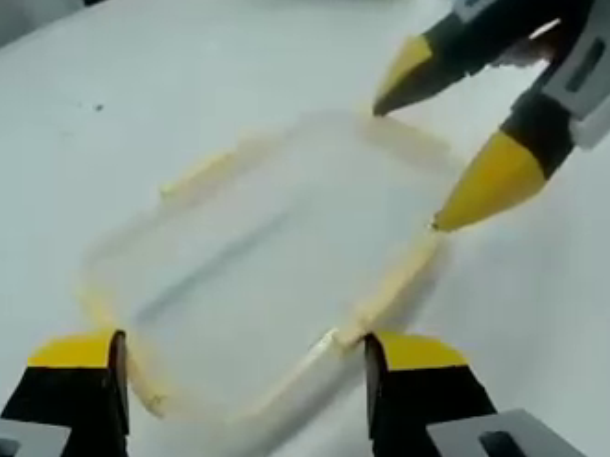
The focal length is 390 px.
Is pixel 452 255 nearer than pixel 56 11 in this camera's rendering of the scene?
Yes

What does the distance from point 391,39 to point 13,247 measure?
48.9 cm

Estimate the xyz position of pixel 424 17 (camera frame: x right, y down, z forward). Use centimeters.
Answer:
(20.0, -31.6, 52.8)

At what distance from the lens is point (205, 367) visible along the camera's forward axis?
175 mm

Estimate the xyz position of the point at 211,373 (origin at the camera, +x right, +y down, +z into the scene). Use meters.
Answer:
(-0.041, 0.070, 0.173)

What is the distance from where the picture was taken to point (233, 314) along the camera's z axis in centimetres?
19.6

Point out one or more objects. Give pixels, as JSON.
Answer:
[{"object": "clear plastic food container", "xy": [262, 253]}]

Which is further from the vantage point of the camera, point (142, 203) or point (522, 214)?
point (142, 203)

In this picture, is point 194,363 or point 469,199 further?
point 194,363

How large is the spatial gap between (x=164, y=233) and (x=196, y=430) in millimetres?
128

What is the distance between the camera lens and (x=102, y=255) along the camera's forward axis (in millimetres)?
233

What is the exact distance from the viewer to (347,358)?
7.34 inches

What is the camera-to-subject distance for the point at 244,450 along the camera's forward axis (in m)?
0.163

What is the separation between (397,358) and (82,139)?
36.9 cm

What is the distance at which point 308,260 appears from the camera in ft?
0.725

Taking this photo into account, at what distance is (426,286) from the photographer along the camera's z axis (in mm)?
220

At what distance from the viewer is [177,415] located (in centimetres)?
16.9

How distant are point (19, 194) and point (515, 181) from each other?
37.3 cm
